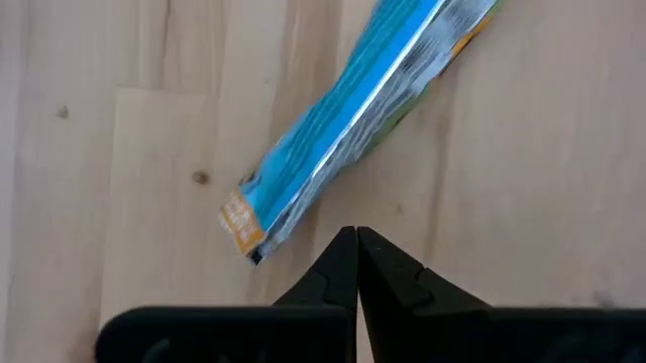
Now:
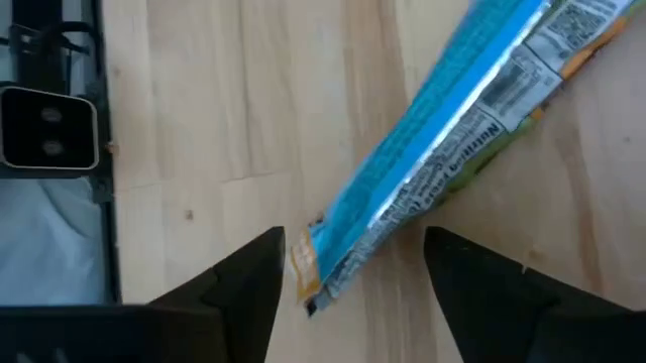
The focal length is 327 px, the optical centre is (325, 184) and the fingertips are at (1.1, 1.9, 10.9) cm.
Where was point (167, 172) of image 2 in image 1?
[34, 55]
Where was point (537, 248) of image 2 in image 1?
[404, 203]
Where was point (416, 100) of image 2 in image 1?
[353, 60]
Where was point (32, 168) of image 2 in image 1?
out of view
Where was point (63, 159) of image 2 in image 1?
out of view
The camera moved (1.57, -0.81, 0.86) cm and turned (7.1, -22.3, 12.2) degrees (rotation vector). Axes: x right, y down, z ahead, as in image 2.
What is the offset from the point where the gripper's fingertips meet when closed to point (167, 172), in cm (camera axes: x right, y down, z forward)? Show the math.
Same point in image 1: (34, 55)
Lens distortion: small
With the camera's turn undone = (34, 55) rotated by (-7.1, 22.3, -12.2) degrees = (203, 159)
Shift in x = 203 - 167 = 36 px
Pixels from centre = 203 - 325 = -122 px
Depth = (focal length · move right - pixels from centre · move ahead) / shift = (327 · 1.57 - (-122) · 0.86) / 36 = (513.39 - (-104.92)) / 36 = 618.31 / 36 = 17.2 cm
Right of the camera = (x - centre x) · depth / focal length = (167 - 325) · 17.2 / 327 = -8.3 cm
Down from the camera = (y - centre y) · depth / focal length = (172 - 184) · 17.2 / 327 = -0.6 cm
From the fingertips = (right, down, depth) - fingertips = (-8.3, -0.6, 17.2) - (1.1, 1.9, 10.9) = (-9.4, -2.5, 6.3) cm
Would closing now pinch that exact spot? no
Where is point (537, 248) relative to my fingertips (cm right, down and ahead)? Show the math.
Same point in image 1: (404, 203)
Lens distortion: small
With the camera's turn undone = (404, 203) rotated by (-7.1, 22.3, -12.2) degrees = (571, 216)
Shift in x = 571 - 537 = 34 px
Pixels from centre = 571 - 325 = 246 px
Depth = (focal length · move right - pixels from centre · move ahead) / shift = (327 · 1.57 - 246 · 0.86) / 34 = (513.39 - 211.56) / 34 = 301.83 / 34 = 8.9 cm
Right of the camera = (x - centre x) · depth / focal length = (537 - 325) · 8.9 / 327 = 5.8 cm
Down from the camera = (y - centre y) · depth / focal length = (248 - 184) · 8.9 / 327 = 1.7 cm
From the fingertips = (right, down, depth) - fingertips = (5.8, 1.7, 8.9) - (1.1, 1.9, 10.9) = (4.7, -0.2, -2.0) cm
Would closing now pinch that exact spot? maybe
